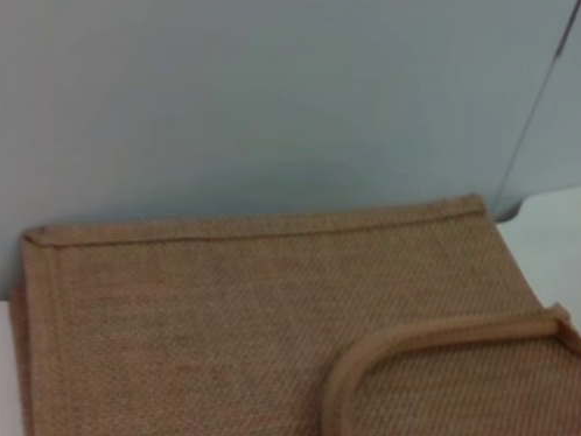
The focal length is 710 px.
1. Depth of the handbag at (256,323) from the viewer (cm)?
33.1cm.
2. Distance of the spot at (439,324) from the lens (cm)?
33.2cm.
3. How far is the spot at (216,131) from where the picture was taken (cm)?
36.5cm.
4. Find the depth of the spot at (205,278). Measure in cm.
34.6cm.
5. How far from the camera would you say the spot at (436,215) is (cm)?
40.6cm.
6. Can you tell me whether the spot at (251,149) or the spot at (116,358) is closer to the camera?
The spot at (116,358).
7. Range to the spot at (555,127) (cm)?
51.5cm.
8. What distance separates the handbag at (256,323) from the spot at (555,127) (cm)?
29.8cm.
